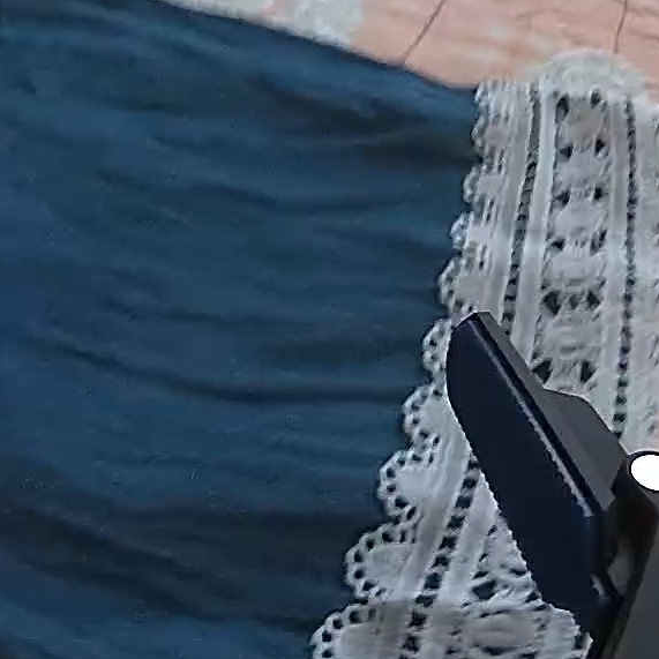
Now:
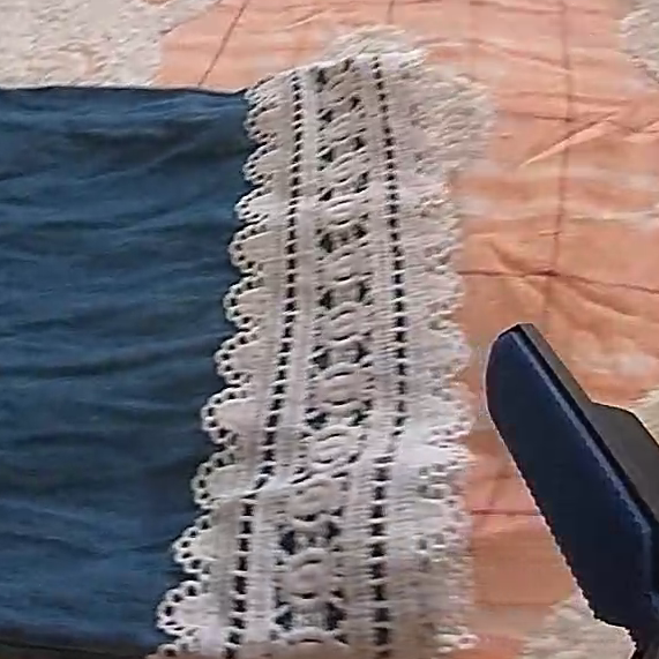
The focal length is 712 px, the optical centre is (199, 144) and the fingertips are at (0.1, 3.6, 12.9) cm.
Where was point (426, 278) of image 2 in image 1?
[650, 373]
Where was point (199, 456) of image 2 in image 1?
[362, 522]
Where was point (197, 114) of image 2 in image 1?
[413, 103]
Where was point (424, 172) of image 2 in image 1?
out of view
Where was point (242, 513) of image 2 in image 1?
[410, 623]
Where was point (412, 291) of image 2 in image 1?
[635, 385]
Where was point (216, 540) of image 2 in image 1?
[368, 645]
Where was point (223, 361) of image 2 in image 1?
[410, 414]
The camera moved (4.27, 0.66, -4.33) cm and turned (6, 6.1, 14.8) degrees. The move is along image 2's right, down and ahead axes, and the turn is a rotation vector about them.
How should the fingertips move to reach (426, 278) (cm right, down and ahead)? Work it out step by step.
Same point in image 1: (650, 373)
Lens distortion: too large to triangulate
Depth by eye ≈ 19.0 cm
Right of the camera ≈ 6.4 cm
Down from the camera ≈ 3.8 cm
Offset = (right, down, depth) − fingertips = (6.4, 3.8, 19.0) − (0.1, 3.6, 12.9) = (6.3, 0.2, 6.1) cm
If I closed now, would that point be between the fingertips? no
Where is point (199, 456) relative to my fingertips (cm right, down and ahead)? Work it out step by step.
Same point in image 1: (362, 522)
Lens distortion: too large to triangulate
Depth by eye ≈ 17.1 cm
Right of the camera ≈ 0.0 cm
Down from the camera ≈ 8.0 cm
Offset = (right, down, depth) − fingertips = (0.0, 8.0, 17.1) − (0.1, 3.6, 12.9) = (-0.1, 4.4, 4.2) cm
If I closed now, would that point be between the fingertips? no
